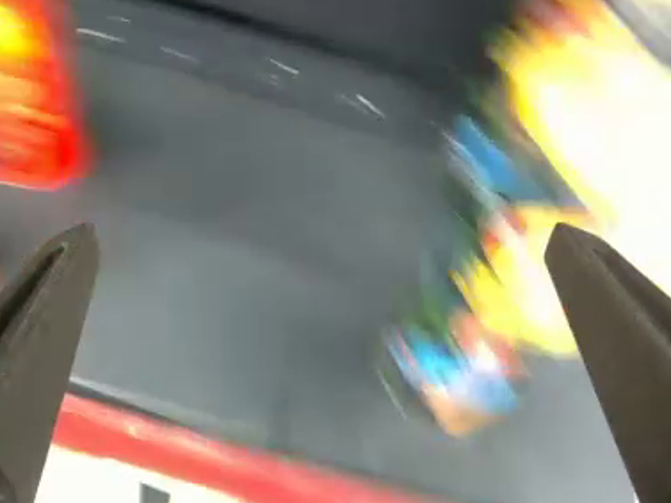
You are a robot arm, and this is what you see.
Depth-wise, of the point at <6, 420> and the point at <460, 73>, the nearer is the point at <6, 420>.
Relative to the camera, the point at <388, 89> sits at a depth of 50 cm.
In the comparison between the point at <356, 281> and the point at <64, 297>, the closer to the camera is the point at <64, 297>.
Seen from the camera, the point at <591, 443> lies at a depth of 37 cm.
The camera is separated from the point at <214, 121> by 46 cm.
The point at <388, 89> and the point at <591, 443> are 31 cm apart.
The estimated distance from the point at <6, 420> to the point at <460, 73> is 49 cm.
